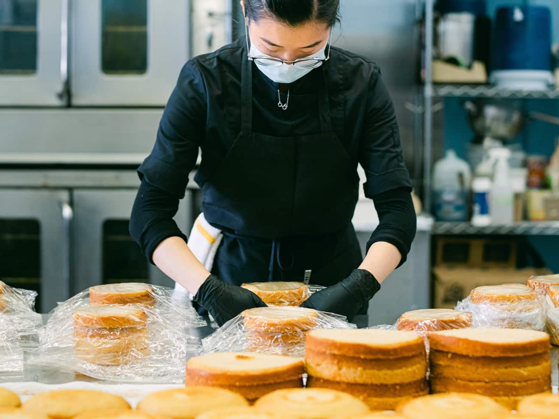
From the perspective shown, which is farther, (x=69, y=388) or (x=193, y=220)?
(x=193, y=220)

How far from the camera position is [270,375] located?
957 mm

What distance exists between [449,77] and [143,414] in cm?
253

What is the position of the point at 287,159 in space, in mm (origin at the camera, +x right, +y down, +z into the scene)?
(18, -117, 1765)

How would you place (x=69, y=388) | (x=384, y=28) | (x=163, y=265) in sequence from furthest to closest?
(x=384, y=28)
(x=163, y=265)
(x=69, y=388)

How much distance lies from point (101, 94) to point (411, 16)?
1.45 metres

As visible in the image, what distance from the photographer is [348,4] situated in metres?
3.33

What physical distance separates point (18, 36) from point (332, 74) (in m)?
1.66

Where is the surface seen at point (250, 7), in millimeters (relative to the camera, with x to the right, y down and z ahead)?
(-59, -419, 1551)

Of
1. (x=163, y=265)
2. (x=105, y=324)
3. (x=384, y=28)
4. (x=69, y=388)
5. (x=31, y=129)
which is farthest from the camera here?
(x=384, y=28)

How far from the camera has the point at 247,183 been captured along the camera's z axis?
1.77 m

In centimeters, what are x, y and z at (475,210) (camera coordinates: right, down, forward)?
(80, 0, 313)

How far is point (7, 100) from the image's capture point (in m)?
2.88

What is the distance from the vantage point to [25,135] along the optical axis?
2862 mm

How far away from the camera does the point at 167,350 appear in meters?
1.24

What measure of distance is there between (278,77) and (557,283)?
0.71m

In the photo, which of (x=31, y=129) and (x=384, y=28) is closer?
(x=31, y=129)

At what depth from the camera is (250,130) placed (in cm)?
174

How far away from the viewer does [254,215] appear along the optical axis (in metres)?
1.79

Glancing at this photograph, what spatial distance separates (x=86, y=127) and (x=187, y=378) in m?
2.06

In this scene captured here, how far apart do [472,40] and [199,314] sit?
2.03m

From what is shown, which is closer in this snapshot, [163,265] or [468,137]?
[163,265]

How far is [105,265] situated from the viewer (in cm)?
295
